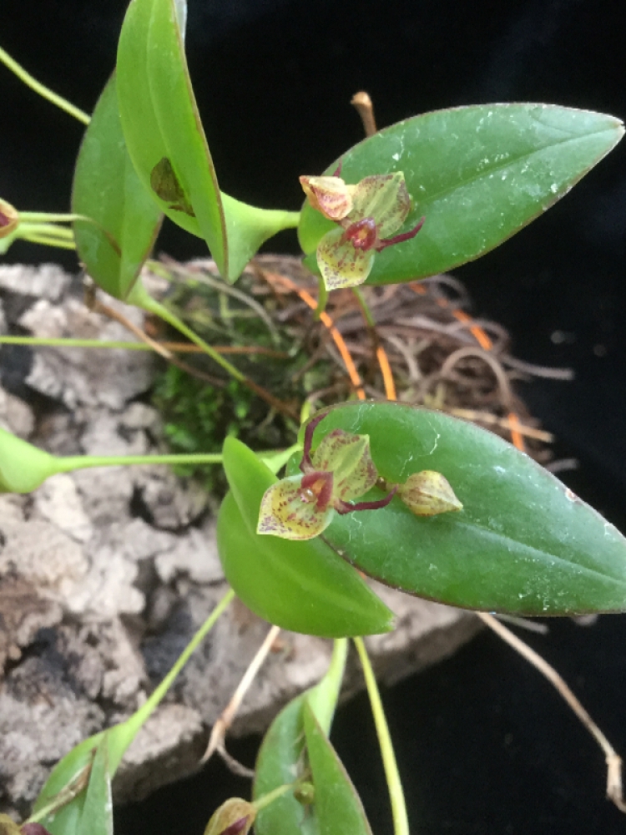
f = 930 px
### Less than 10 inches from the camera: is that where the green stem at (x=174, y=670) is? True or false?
true

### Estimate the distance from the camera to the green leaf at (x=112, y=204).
5.1 inches

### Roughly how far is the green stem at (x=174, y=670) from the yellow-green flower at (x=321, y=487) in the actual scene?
1.9 inches

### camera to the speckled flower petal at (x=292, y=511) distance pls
4.0 inches

